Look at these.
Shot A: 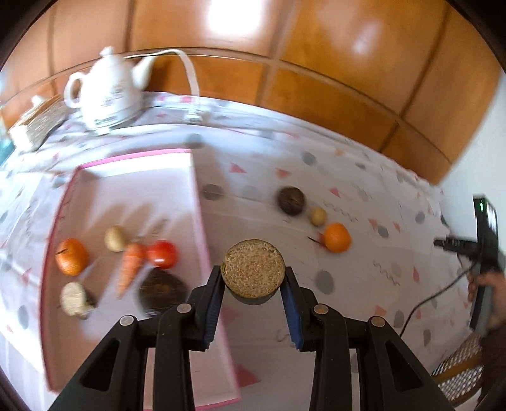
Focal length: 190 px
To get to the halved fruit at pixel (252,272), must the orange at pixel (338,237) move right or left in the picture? left
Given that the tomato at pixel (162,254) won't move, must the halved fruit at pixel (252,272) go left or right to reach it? left
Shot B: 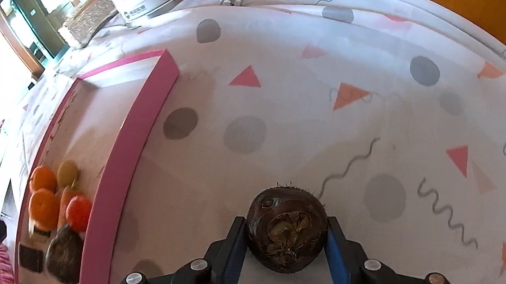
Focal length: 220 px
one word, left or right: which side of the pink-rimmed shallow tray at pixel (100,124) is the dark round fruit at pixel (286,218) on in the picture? right
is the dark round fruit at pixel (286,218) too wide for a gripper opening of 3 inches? No.
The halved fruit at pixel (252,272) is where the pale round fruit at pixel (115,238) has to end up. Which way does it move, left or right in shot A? right
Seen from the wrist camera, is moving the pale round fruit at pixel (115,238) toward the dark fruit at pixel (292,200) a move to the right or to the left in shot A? right
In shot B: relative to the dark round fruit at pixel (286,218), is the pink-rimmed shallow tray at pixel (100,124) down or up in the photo up
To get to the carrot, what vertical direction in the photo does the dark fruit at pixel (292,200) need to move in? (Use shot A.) down
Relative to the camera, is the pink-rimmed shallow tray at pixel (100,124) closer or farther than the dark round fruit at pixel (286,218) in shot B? farther
